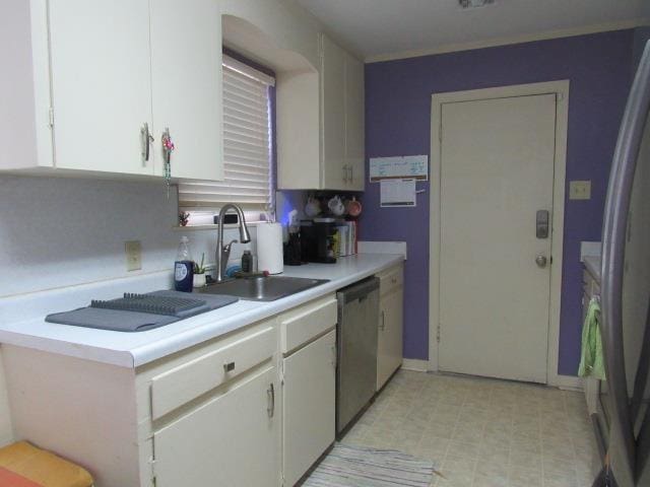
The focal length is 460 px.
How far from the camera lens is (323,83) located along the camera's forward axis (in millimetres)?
2805

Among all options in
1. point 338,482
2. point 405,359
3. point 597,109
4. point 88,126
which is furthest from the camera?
point 405,359

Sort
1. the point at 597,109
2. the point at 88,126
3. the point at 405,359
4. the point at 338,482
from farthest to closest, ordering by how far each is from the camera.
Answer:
1. the point at 405,359
2. the point at 597,109
3. the point at 338,482
4. the point at 88,126

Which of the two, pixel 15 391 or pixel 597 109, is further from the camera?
pixel 597 109

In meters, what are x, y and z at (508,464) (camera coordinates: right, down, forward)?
(0.88, 1.06, 2.21)

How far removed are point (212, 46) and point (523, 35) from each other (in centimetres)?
219

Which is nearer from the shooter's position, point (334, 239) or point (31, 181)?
point (31, 181)

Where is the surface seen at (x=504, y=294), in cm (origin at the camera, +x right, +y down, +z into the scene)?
(124, 36, 320)

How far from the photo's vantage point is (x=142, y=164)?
57.9 inches

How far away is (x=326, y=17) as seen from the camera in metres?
2.68

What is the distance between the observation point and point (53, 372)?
1303 mm

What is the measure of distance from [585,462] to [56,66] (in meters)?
2.67

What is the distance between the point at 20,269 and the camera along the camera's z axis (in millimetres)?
1457

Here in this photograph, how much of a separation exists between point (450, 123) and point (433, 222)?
71 centimetres

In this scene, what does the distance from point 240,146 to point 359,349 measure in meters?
1.31

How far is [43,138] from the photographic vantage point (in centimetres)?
119

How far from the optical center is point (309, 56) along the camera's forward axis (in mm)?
2611

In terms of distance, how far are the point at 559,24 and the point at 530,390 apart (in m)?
2.34

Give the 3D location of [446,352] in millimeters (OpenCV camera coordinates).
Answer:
(891, 802, 3383)

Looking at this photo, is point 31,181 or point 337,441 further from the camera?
point 337,441

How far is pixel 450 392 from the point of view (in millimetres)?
3061

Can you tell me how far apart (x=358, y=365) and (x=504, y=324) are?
1301 mm

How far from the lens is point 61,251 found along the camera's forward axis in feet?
5.17
